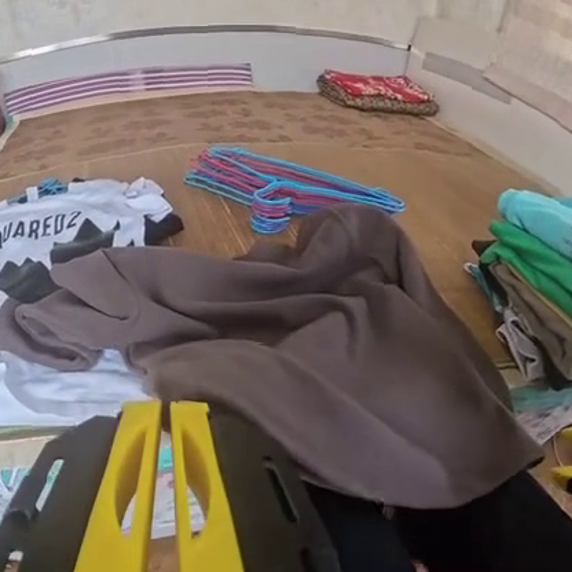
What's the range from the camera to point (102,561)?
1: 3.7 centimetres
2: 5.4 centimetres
2
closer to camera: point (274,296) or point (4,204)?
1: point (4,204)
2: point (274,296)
2
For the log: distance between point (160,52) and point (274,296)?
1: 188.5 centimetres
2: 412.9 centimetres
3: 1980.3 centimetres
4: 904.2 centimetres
1
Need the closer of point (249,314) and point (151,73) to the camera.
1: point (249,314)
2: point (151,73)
1
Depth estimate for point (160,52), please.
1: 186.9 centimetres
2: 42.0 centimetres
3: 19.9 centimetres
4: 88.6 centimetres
1
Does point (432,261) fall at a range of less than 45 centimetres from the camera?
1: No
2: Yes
1
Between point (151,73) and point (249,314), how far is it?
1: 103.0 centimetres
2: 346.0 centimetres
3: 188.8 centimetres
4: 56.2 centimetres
3
